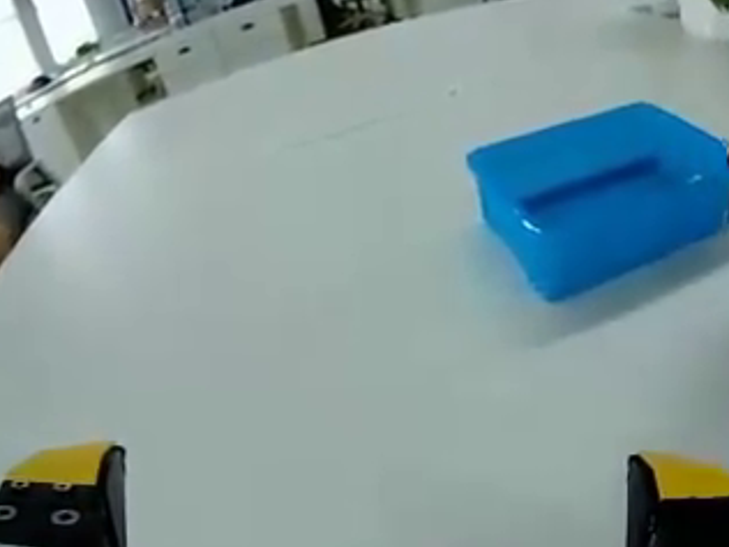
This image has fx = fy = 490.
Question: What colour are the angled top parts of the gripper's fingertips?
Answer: The angled top parts of the fingertips are yellow.

Question: closest to cam between the point at column 280, row 40 and the point at column 134, row 15?
Answer: point at column 280, row 40

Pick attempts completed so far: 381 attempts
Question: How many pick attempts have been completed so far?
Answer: So far, 381 pick attempts have been completed.

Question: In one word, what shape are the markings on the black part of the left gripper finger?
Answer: Rings

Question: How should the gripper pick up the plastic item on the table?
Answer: Gently, by its sides

